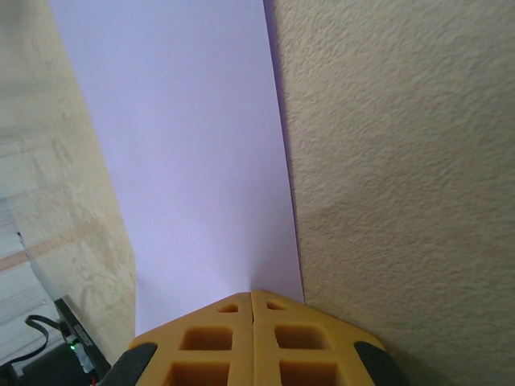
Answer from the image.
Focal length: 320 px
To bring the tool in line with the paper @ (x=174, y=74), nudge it left.
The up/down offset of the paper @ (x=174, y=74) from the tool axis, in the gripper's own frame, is 63mm up.
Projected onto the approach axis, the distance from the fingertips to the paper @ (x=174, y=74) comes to 16mm.
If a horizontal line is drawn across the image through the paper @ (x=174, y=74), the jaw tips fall below it.
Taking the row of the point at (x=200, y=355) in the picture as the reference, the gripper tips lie above it.
